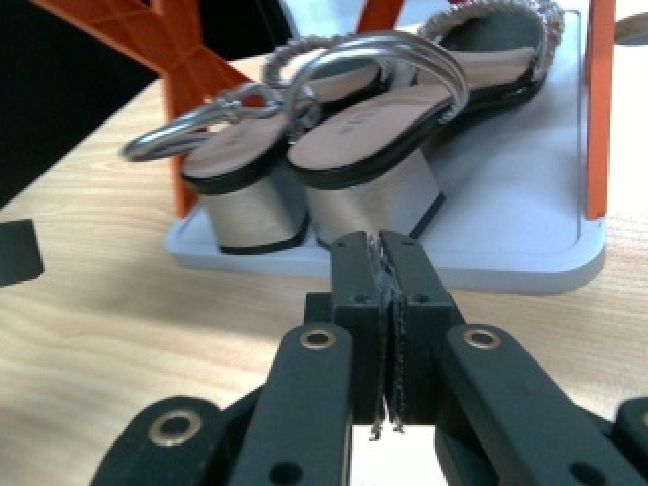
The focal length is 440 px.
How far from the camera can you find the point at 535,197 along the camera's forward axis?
0.651ft

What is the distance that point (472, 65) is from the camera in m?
0.26

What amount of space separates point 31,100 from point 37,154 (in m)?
0.10

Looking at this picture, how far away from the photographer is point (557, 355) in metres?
0.15

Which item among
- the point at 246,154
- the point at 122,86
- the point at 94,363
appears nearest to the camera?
the point at 246,154

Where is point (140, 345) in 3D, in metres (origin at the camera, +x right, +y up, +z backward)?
(-0.097, -0.054, -0.236)

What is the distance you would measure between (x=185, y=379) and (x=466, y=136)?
0.20 m

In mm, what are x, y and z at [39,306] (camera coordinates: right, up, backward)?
(-191, -43, -299)

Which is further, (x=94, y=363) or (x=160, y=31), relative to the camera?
(x=160, y=31)

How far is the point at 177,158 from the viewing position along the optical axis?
0.932 ft

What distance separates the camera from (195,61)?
29.6cm

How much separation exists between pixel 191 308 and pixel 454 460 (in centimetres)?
19.8

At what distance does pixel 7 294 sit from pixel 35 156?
25.74 inches

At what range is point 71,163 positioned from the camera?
1.565ft

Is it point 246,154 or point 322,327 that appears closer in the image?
point 322,327

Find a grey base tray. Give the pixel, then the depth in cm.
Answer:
[525, 244], 18.2 cm

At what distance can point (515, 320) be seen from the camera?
6.67 inches

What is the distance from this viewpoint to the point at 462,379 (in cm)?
6.4
